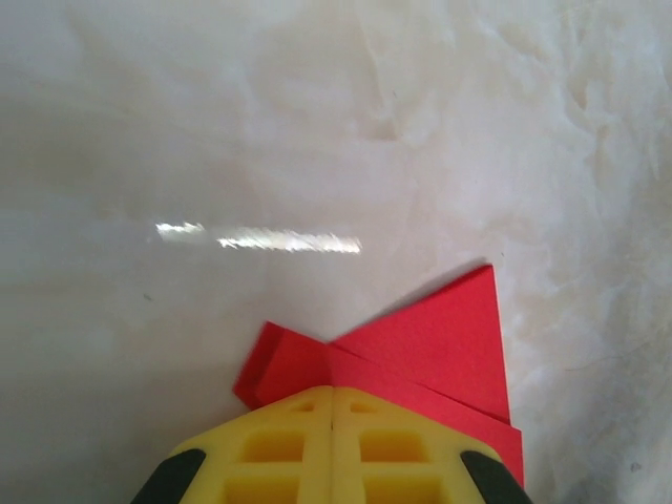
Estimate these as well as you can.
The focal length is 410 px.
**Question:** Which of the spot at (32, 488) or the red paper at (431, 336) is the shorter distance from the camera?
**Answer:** the spot at (32, 488)

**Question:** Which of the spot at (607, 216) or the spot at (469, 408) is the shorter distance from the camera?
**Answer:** the spot at (469, 408)

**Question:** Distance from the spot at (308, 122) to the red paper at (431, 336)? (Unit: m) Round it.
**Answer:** 0.06 meters

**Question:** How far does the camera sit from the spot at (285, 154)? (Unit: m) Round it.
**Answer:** 0.08 meters

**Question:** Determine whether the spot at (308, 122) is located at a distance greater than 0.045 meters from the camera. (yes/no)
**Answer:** yes

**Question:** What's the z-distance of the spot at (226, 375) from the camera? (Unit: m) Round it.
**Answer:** 0.08 meters

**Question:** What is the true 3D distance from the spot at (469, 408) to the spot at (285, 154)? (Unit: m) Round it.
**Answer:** 0.09 meters

